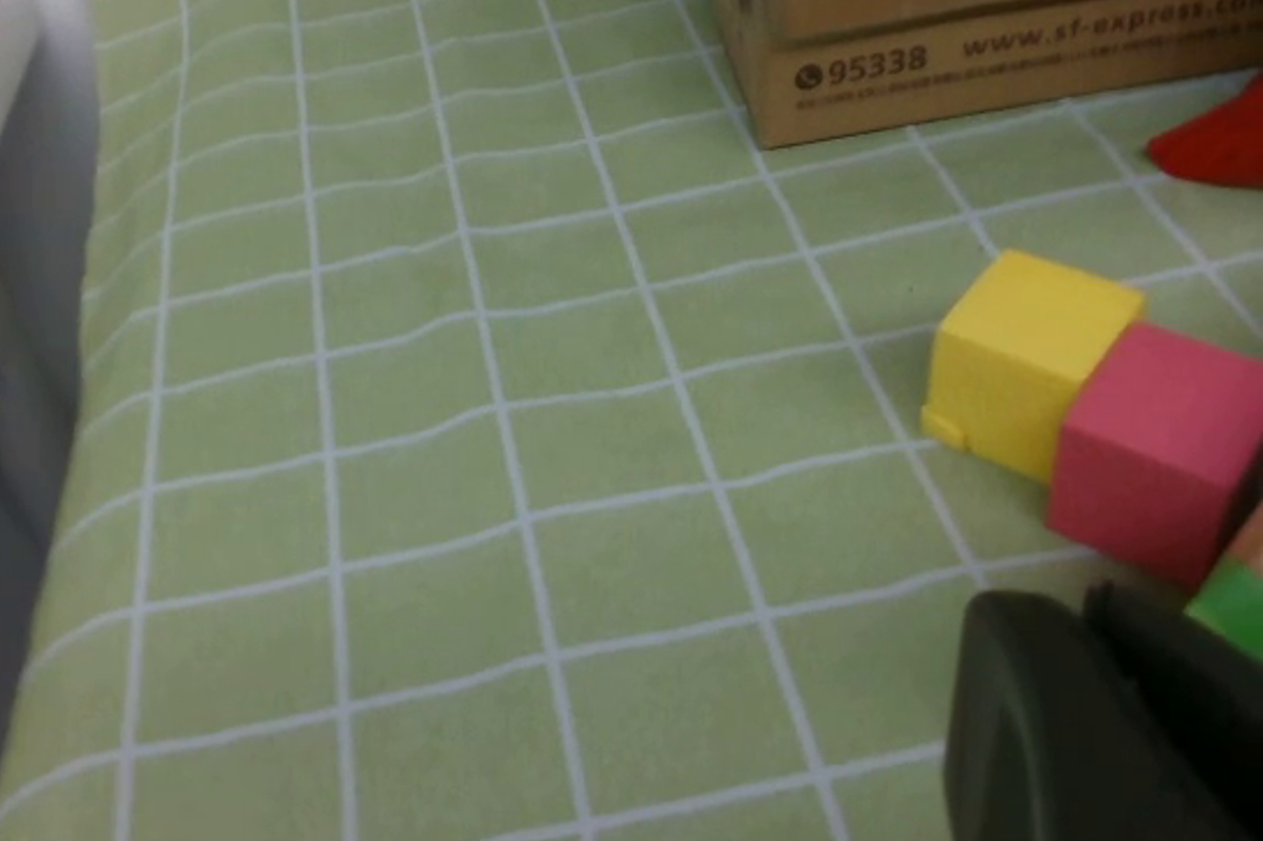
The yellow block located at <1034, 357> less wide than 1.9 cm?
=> No
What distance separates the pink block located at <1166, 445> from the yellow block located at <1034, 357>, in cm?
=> 3.6 cm
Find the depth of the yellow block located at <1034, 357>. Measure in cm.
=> 32.0 cm
